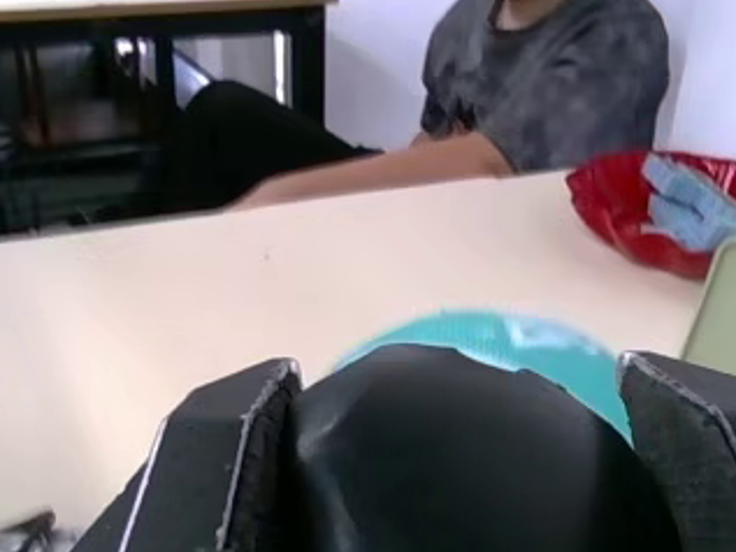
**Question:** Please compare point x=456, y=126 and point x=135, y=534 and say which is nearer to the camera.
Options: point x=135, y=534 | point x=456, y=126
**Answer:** point x=135, y=534

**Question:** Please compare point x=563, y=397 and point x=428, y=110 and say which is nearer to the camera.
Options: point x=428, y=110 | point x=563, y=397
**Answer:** point x=563, y=397

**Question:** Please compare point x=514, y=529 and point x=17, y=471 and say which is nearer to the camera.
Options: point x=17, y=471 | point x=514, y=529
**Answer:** point x=514, y=529

